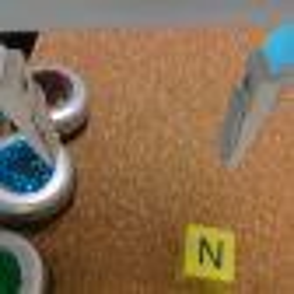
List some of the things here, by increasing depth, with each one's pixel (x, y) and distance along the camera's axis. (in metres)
round silver tin: [33, 267]; 0.238 m
round silver tin: [15, 208]; 0.254 m
yellow letter cube: [204, 253]; 0.256 m
round silver tin: [71, 113]; 0.300 m

